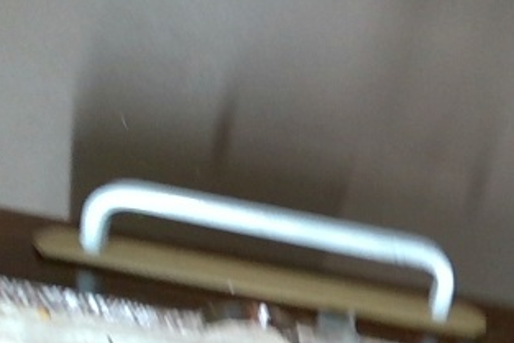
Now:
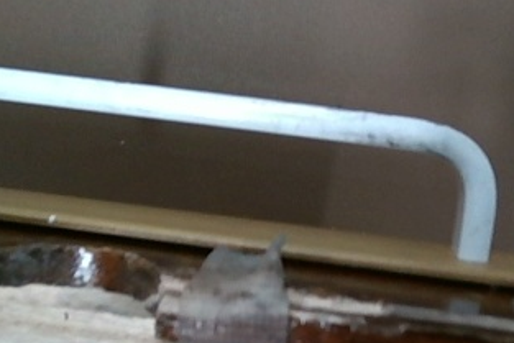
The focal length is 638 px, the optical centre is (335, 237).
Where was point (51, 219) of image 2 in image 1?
[230, 285]
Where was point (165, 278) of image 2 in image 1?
[298, 324]
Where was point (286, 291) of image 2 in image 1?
[357, 338]
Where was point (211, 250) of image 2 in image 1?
[317, 312]
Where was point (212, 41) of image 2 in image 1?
[269, 112]
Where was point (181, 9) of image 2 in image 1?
[249, 88]
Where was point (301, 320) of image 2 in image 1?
out of view
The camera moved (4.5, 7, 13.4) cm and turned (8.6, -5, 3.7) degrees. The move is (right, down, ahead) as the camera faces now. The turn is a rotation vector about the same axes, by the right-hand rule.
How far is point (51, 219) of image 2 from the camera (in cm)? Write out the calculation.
Same point in image 1: (230, 285)
Lens distortion: small
With the camera's turn undone = (230, 285) rotated by (-8.6, 5, -3.7) degrees = (291, 387)
Disparity in x = 291 − 51 = 240 px
Pixels from centre = 291 − 335 = -44 px
Depth = (focal length × move right − pixels from centre × move ahead) / disparity = (638 × 4.5 − (-44) × 13.4) / 240 = (2871 − (-589.6)) / 240 = 3460.6 / 240 = 14.4 cm
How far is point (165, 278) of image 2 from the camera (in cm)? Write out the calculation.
Same point in image 1: (298, 324)
Lens distortion: small
With the camera's turn undone = (298, 324) rotated by (-8.6, 5, -3.7) degrees = (363, 425)
Disparity in x = 363 − 165 = 198 px
Pixels from centre = 363 − 335 = 28 px
Depth = (focal length × move right − pixels from centre × move ahead) / disparity = (638 × 4.5 − 28 × 13.4) / 198 = (2871 − 375.2) / 198 = 2495.8 / 198 = 12.6 cm
